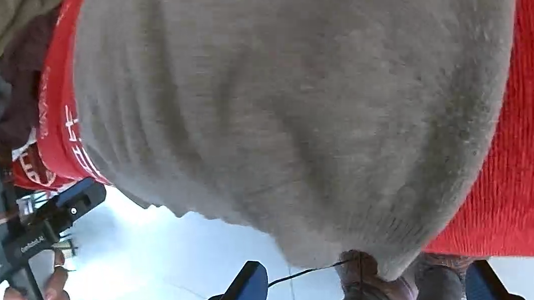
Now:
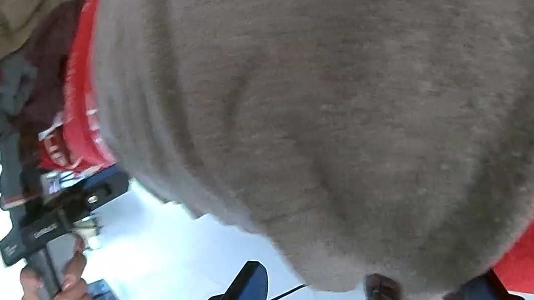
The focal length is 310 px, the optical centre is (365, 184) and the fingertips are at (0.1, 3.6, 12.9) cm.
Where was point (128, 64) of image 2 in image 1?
[116, 68]
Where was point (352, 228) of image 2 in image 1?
[329, 195]
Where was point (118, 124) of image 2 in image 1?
[103, 128]
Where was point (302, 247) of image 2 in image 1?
[287, 219]
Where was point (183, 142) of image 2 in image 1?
[174, 136]
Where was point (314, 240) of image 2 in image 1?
[298, 211]
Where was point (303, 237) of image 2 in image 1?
[288, 210]
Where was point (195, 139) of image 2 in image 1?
[189, 127]
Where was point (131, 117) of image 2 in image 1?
[119, 119]
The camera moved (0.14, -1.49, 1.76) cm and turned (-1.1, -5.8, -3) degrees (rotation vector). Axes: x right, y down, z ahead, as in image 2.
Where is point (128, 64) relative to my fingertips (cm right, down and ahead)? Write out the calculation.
Same point in image 1: (116, 68)
Lens distortion: too large to triangulate
Estimated depth ≈ 14.8 cm
Right of the camera ≈ -15.6 cm
Down from the camera ≈ -7.9 cm
Offset = (right, down, depth) - fingertips = (-15.6, -7.9, 14.8) - (0.1, 3.6, 12.9) = (-15.7, -11.5, 1.9) cm
If I closed now, would that point be between the fingertips? no
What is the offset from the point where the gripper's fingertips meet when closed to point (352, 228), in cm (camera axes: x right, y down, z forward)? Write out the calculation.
Same point in image 1: (329, 195)
Lens distortion: small
Corrected for the turn = (329, 195) rotated by (1.1, 5.8, 3) degrees = (360, 188)
Disparity in y = 188 - 228 = -40 px
Pixels from centre = 188 - 184 = 4 px
Depth = (focal length * move down - pixels from centre * move ahead) / disparity = (310 * (-1.49) - 4 * 1.76) / (-40) = (-461.9 - 7.04) / (-40) = -468.94 / (-40) = 11.7 cm
Right of the camera = (x - centre x) * depth / focal length = (352 - 365) * 11.7 / 310 = -0.5 cm
Down from the camera = (y - centre y) * depth / focal length = (228 - 184) * 11.7 / 310 = 1.7 cm
Offset = (right, down, depth) - fingertips = (-0.5, 1.7, 11.7) - (0.1, 3.6, 12.9) = (-0.6, -1.9, -1.2) cm
If I closed now, would that point be between the fingertips? no
